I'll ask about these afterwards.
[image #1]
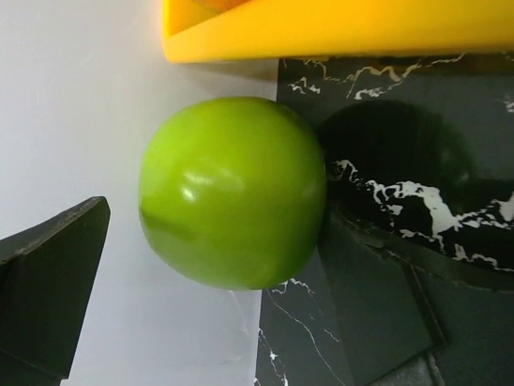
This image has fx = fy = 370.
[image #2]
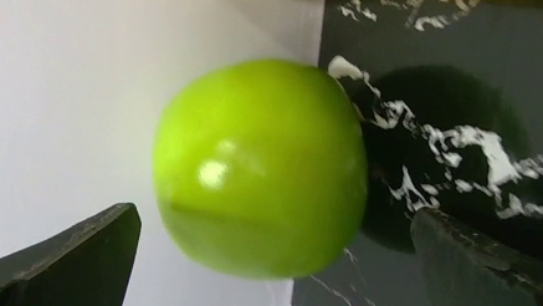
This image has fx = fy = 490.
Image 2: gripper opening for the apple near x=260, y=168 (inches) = 2.7
